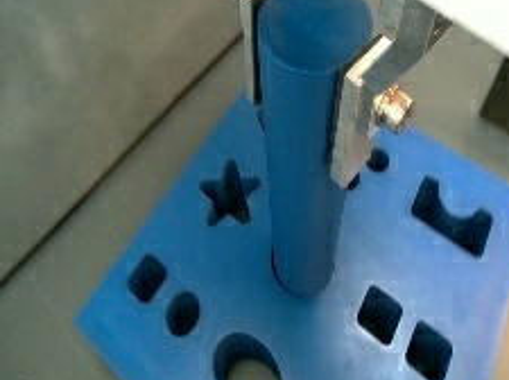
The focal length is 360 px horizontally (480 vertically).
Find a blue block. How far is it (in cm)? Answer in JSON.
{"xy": [397, 356], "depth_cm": 20.8}
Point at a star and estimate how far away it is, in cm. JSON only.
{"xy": [227, 195], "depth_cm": 28.6}
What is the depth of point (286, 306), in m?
0.224
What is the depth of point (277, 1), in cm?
12.8
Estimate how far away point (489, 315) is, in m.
0.215
